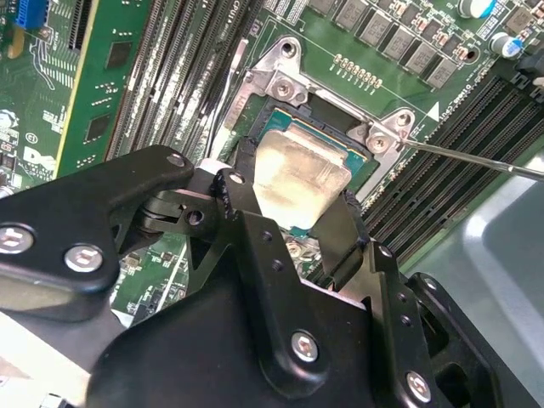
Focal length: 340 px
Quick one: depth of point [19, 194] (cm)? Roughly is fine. Approximately 7 centimeters.
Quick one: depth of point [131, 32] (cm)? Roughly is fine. Approximately 11 centimeters.
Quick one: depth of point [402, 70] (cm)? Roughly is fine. Approximately 13 centimeters.
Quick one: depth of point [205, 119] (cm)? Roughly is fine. Approximately 14 centimeters.
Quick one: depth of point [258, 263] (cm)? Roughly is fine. Approximately 8 centimeters.
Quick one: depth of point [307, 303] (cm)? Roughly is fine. Approximately 7 centimeters.
